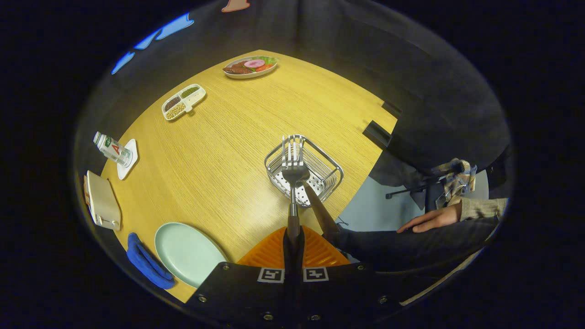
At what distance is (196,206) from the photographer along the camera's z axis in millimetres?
233

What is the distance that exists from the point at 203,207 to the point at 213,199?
0.030 m

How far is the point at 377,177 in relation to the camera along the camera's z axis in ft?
3.944

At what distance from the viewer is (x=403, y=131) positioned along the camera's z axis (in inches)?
26.23

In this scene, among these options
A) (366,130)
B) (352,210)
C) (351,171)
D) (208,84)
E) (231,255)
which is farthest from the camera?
(352,210)

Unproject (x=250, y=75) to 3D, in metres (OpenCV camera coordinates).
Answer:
(-0.156, -0.351, 0.382)

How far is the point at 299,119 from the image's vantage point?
0.328 m

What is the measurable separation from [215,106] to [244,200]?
0.314 m

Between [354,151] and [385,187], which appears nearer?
[354,151]

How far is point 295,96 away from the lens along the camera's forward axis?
364mm

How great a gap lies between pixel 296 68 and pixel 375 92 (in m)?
0.332

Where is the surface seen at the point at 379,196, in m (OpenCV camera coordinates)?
(0.736, 0.300, 1.146)

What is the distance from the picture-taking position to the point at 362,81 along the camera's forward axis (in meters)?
0.448

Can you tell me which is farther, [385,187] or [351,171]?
[385,187]

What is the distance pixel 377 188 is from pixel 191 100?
4.696 feet

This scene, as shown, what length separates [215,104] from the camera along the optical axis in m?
0.342

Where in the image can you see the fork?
(293, 167)

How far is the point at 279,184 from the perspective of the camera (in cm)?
24.0
